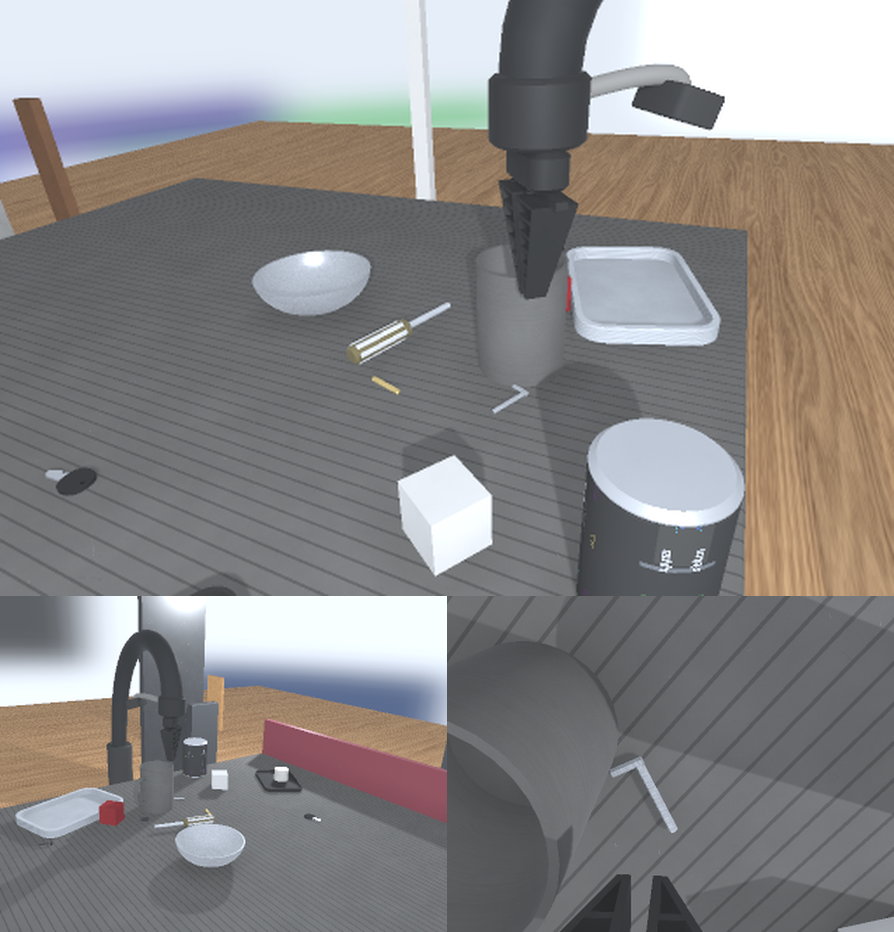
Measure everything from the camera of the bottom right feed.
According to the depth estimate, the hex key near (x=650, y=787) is 258 millimeters from the camera.
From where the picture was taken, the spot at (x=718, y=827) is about 269 millimeters away.
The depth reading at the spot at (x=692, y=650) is 236 millimeters.
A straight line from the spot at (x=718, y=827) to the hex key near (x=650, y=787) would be 41 millimeters long.
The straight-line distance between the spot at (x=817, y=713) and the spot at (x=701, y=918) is 127 millimeters.
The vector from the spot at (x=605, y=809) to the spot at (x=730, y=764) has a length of 67 millimeters.
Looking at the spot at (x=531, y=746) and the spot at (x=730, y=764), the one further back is the spot at (x=730, y=764).
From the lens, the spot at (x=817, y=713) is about 244 millimeters away.
